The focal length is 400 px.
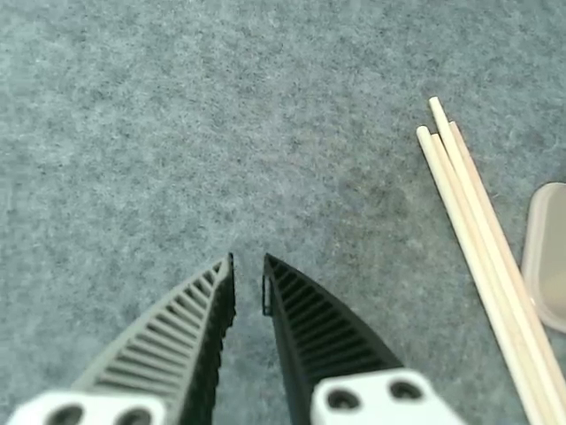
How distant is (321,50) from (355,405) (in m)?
0.16

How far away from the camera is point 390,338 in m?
0.15

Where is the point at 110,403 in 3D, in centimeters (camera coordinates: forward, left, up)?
(7.0, 3.0, -3.3)

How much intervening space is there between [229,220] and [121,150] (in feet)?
0.17

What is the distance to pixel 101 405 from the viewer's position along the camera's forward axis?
0.230ft

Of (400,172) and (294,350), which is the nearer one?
(294,350)

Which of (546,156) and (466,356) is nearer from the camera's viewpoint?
(466,356)

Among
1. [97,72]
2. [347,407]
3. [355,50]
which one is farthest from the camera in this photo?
[355,50]

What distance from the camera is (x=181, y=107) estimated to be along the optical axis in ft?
0.55

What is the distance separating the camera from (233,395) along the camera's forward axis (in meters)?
0.14

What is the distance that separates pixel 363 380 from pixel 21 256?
126 mm

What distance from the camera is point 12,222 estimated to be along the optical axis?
0.470 ft

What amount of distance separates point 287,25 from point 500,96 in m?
0.11

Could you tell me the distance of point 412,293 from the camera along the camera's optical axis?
0.16 m

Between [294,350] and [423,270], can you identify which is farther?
[423,270]

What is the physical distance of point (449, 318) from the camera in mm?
162

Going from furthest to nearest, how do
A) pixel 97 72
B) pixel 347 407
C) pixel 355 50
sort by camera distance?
pixel 355 50 → pixel 97 72 → pixel 347 407

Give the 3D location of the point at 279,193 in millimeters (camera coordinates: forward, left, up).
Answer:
(164, 1, 9)

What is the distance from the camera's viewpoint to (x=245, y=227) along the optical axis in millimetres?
157

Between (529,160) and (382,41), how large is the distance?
3.55 inches

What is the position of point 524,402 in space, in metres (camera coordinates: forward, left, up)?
(0.157, -0.095, -0.074)

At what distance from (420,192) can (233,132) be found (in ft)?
0.28

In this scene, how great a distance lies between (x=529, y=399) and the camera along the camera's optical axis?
0.16 meters
